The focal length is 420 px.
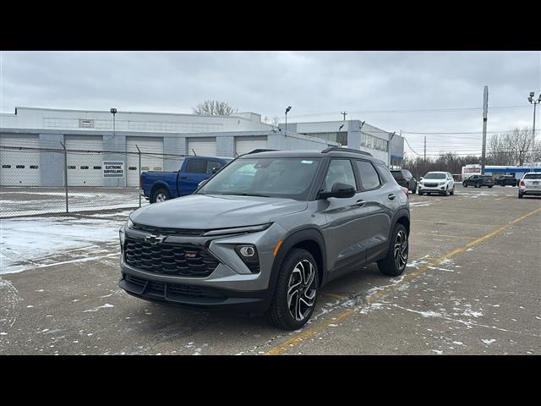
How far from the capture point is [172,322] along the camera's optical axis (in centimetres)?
424

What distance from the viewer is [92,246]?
8.38 meters

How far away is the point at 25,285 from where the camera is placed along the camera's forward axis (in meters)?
5.63

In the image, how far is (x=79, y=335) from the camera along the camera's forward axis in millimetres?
3916

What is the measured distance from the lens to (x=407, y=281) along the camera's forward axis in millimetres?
6012

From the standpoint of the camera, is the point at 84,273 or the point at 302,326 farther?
the point at 84,273

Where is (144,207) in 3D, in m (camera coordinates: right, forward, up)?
(-1.27, 4.29, -0.05)

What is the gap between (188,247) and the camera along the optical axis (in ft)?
11.8

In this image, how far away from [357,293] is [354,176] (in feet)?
4.88

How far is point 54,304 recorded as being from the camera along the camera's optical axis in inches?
192

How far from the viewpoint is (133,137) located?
38.0 metres

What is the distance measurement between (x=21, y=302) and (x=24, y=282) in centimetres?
99

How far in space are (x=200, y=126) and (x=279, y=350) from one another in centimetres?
4859

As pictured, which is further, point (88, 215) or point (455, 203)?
point (455, 203)

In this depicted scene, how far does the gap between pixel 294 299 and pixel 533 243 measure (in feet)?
25.3

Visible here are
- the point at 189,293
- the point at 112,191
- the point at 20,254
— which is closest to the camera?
the point at 189,293

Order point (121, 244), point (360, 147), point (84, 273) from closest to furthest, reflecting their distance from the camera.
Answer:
1. point (121, 244)
2. point (84, 273)
3. point (360, 147)

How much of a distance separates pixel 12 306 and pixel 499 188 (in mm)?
50828

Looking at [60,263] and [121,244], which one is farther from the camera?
[60,263]

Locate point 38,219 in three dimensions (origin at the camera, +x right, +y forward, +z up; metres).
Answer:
(-6.67, 12.16, -0.47)

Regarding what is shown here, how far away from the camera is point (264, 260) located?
3.63 meters

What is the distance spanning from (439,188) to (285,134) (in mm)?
12995

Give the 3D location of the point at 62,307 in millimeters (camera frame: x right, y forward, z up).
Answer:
(-2343, 4754, -1174)
